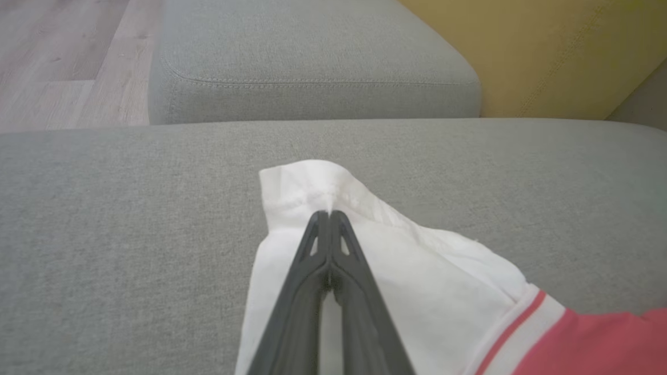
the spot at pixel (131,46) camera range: 1017 mm
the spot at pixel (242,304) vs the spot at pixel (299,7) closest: the spot at pixel (242,304)
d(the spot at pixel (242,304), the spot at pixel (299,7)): 505 mm
